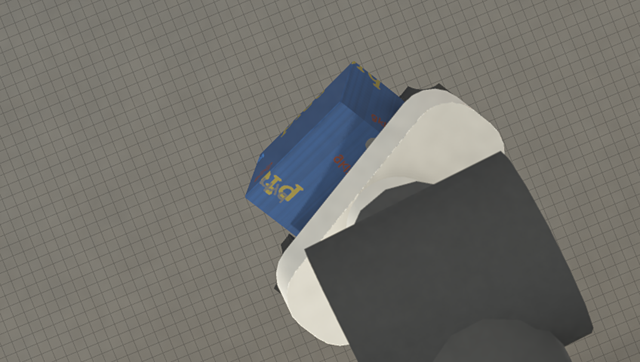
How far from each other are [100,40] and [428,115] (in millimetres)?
1191

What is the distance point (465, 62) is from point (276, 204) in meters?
1.04

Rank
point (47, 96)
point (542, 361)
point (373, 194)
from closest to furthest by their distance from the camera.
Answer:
point (542, 361) < point (373, 194) < point (47, 96)

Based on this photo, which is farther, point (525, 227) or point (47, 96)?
point (47, 96)

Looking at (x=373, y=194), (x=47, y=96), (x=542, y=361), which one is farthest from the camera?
(x=47, y=96)

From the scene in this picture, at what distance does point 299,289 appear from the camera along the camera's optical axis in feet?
3.17

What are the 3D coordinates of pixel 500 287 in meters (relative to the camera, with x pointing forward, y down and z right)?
(0.804, 0.042, 0.072)

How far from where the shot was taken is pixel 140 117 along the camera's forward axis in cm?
211.0

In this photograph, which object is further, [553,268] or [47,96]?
[47,96]

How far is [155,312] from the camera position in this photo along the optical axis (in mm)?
2111

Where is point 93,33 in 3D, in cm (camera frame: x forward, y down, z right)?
(211.0, -15.4, -23.6)

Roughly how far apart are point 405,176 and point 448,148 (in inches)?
0.97

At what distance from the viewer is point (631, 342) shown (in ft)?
6.93

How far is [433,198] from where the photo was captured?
826mm

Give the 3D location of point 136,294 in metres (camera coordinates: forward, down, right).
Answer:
(2.111, 0.118, -0.191)

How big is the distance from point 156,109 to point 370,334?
1327 millimetres

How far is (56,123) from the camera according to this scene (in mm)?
2110

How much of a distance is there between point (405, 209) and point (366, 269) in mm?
34

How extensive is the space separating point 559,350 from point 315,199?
294 mm

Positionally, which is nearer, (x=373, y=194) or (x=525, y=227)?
(x=525, y=227)

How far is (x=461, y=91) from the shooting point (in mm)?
2111

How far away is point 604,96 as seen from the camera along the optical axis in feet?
6.92

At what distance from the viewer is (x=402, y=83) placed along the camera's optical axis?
6.924 feet
